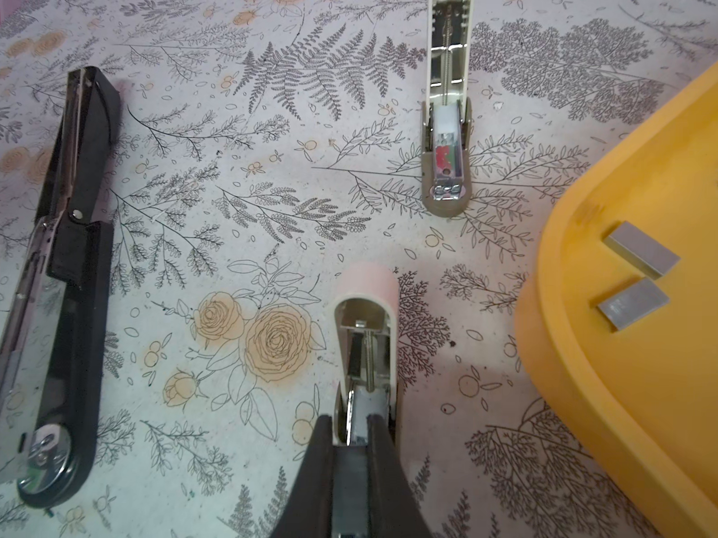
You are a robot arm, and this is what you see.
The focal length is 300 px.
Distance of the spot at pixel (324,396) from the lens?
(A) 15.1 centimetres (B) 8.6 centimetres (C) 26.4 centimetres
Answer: (A)
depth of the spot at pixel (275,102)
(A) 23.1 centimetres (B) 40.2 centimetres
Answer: (A)
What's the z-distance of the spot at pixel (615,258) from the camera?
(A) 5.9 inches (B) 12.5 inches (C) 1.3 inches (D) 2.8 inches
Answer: (A)
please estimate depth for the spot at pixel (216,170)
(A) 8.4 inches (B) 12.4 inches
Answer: (A)
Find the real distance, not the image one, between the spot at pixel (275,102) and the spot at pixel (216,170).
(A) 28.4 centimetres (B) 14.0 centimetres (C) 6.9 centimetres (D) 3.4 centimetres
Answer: (C)
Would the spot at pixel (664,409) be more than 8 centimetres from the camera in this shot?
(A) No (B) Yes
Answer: (B)
